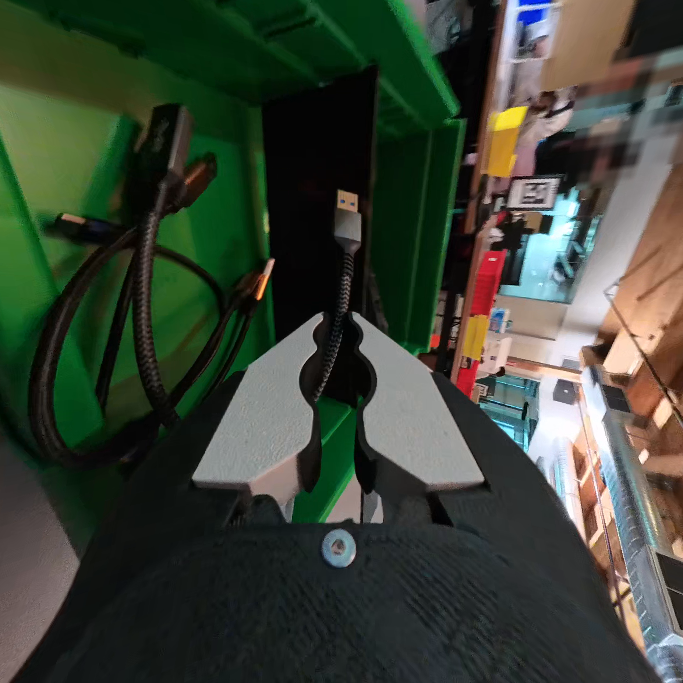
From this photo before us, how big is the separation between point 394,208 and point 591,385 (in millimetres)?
6270

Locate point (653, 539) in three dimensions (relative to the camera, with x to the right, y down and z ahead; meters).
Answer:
(2.980, 1.890, 2.890)

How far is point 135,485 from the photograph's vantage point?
0.203 ft

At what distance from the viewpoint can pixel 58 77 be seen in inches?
4.08

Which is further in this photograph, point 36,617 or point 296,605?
point 36,617

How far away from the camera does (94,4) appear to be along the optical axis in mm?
94

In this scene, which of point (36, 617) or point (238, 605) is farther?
point (36, 617)

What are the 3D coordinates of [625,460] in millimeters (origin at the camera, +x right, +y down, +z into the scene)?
(3450, 1438, 3664)

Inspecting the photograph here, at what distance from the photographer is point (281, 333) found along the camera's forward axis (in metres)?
0.229

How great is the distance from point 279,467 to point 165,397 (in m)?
0.069

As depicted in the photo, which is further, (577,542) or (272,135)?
(272,135)

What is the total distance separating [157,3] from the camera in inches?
3.76

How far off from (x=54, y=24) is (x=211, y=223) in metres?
0.084

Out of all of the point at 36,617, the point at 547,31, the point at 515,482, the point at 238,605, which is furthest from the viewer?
the point at 547,31

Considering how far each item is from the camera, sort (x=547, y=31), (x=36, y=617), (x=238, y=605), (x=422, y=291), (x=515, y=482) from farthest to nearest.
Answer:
(x=547, y=31)
(x=422, y=291)
(x=36, y=617)
(x=515, y=482)
(x=238, y=605)

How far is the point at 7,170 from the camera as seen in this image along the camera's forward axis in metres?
0.067

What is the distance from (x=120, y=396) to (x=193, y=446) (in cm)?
10.5

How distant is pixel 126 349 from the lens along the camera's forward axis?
141mm

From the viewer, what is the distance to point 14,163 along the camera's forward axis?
99mm

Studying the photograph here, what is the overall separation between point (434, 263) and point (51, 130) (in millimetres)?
270

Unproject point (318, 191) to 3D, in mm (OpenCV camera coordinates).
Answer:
(-14, -88, 174)

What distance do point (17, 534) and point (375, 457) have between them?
0.162 m

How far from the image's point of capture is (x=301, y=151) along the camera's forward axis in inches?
6.74
